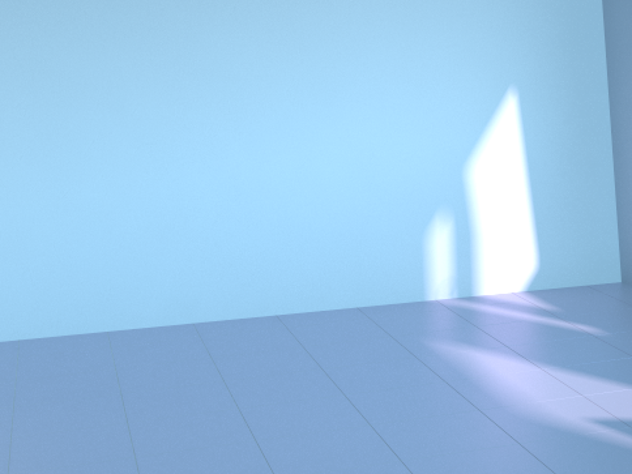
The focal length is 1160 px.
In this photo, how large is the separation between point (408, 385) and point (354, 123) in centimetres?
159

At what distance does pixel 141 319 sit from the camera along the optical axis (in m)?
5.35

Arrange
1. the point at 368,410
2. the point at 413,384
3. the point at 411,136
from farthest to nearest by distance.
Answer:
1. the point at 411,136
2. the point at 413,384
3. the point at 368,410

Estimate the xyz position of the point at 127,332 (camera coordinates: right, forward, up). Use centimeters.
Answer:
(-86, 530, -43)

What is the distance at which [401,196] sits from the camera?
5478mm

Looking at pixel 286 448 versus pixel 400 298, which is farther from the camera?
pixel 400 298

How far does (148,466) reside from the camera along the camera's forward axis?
11.8ft

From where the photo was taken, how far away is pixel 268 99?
17.5 feet

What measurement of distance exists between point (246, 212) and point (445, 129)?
103 cm

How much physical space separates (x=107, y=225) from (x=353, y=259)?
1.14m

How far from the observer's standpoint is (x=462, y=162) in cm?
554

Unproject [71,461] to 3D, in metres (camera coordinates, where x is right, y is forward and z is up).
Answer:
(-0.77, 3.70, -0.71)

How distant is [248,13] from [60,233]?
1.30 m

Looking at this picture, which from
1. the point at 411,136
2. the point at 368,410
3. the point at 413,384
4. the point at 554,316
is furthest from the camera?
the point at 411,136

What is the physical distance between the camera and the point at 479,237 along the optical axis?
5569 mm

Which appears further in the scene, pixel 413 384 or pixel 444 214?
pixel 444 214

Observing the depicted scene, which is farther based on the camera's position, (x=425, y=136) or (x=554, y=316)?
(x=425, y=136)

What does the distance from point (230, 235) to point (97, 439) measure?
1.66 metres

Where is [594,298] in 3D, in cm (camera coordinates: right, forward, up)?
(132, 543, -29)

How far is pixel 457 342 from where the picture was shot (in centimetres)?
480

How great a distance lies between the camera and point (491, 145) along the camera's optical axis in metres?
5.57

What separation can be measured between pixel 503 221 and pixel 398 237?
1.73ft

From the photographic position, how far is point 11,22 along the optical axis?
5.08 m
